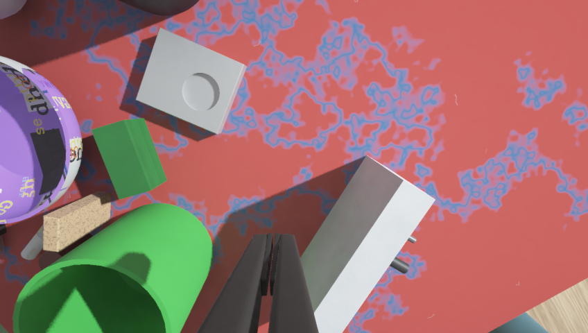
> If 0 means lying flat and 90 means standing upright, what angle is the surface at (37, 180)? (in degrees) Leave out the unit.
33
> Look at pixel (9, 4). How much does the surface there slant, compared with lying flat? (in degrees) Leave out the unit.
90
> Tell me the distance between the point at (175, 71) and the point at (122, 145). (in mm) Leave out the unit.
63
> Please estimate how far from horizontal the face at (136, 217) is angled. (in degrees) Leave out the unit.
90
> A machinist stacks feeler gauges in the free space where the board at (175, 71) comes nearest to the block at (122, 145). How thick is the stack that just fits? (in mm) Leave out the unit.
13
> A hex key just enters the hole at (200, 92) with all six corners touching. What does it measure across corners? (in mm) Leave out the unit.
27
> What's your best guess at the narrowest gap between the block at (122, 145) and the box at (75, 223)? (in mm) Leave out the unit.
23
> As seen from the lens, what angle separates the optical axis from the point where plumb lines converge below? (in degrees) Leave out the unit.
11
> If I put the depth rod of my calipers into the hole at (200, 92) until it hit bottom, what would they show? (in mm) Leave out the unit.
4
